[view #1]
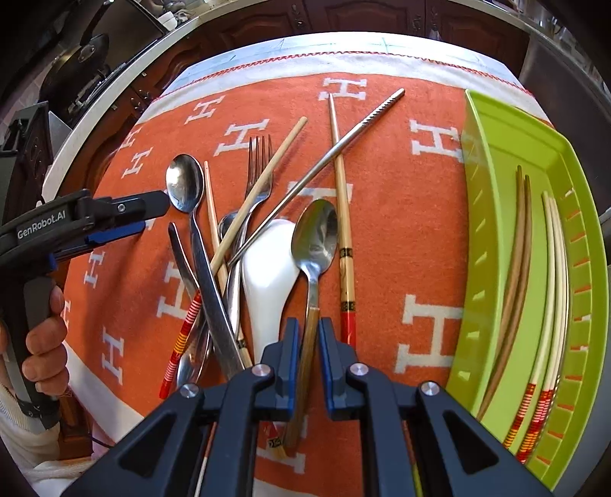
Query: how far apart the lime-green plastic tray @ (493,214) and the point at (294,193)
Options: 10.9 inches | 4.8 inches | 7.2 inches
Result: 4.8 inches
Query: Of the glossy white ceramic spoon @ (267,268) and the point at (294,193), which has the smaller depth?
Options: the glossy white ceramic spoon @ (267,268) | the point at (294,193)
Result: the glossy white ceramic spoon @ (267,268)
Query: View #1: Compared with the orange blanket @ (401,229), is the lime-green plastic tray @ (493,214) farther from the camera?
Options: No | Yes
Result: No
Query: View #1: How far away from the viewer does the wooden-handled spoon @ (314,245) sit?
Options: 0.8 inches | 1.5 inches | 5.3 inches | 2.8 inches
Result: 5.3 inches
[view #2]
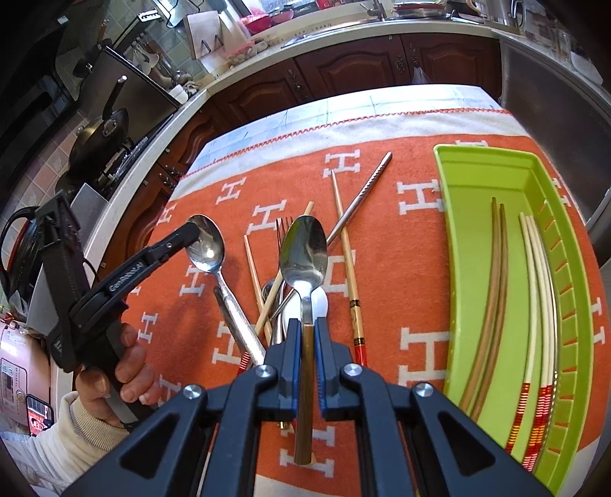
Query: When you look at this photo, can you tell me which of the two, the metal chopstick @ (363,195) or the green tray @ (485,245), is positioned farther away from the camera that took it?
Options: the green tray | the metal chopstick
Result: the metal chopstick
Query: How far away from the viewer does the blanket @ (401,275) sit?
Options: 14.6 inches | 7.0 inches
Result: 7.0 inches
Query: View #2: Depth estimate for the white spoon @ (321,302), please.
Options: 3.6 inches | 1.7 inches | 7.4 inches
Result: 7.4 inches
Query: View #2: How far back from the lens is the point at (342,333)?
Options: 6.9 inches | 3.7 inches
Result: 6.9 inches
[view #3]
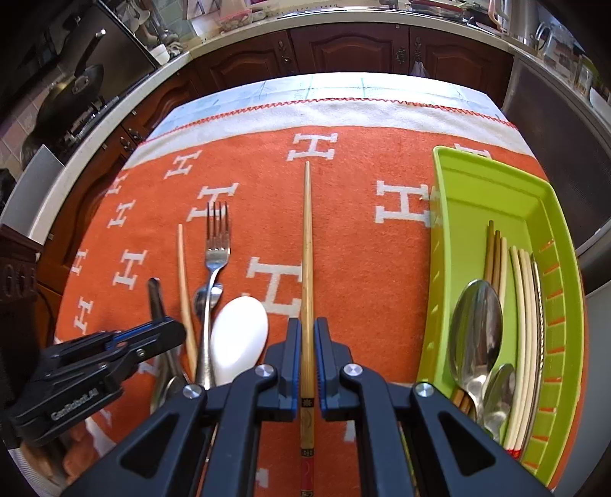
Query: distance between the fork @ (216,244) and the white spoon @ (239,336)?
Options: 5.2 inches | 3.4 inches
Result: 3.4 inches
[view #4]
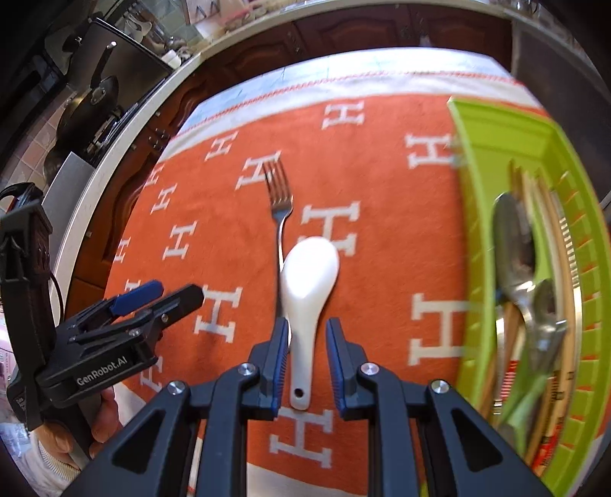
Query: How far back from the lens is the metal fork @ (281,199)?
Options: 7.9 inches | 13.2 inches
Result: 7.9 inches
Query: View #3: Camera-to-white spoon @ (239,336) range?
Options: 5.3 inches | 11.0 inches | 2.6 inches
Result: 5.3 inches
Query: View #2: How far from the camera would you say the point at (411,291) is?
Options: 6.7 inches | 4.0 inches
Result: 6.7 inches
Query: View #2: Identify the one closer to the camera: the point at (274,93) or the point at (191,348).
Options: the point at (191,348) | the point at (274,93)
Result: the point at (191,348)
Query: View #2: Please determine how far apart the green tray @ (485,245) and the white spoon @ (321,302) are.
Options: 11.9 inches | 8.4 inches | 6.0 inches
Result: 6.0 inches
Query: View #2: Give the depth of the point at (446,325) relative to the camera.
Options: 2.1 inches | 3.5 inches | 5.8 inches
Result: 5.8 inches
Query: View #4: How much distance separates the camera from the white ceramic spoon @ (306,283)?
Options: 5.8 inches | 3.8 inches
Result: 5.8 inches
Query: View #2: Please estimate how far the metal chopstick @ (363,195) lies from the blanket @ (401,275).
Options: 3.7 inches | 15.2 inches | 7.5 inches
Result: 3.7 inches
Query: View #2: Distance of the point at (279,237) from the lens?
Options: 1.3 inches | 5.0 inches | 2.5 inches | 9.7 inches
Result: 9.7 inches
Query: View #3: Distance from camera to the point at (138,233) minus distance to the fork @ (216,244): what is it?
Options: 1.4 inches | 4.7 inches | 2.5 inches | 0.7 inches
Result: 1.4 inches
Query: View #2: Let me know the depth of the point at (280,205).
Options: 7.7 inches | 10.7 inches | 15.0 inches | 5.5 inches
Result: 10.7 inches
